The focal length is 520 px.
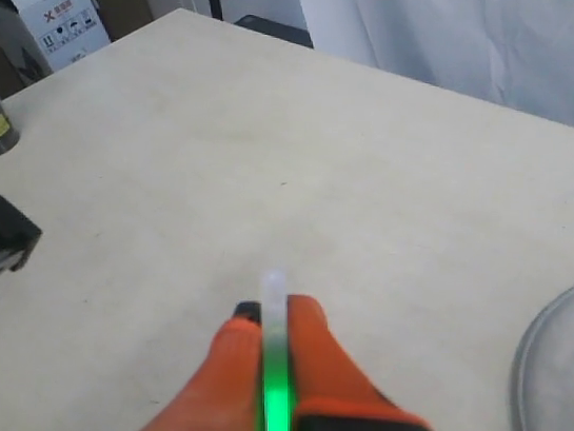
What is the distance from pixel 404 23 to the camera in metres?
0.769

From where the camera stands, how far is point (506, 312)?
416 mm

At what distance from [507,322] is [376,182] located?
0.592ft

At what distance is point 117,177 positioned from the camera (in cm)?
57.0

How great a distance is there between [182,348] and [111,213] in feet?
0.624

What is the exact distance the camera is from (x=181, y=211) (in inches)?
20.42

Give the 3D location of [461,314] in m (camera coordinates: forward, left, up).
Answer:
(0.419, -0.137, -0.078)

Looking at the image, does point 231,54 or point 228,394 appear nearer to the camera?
point 228,394

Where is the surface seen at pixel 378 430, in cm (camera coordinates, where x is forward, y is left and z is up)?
(7.0, -1.2, -2.8)

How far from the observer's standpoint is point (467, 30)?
2.323 feet

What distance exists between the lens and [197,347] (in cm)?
40.2

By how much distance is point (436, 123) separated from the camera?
582 mm

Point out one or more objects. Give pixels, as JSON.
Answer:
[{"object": "cardboard box", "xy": [52, 6]}, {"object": "stick", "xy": [273, 386]}]

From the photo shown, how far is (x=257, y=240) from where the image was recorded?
1.565ft

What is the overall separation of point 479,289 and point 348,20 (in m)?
0.527

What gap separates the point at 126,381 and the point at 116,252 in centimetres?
14.0

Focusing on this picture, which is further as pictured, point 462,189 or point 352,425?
point 462,189

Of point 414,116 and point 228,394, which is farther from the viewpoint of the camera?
point 414,116
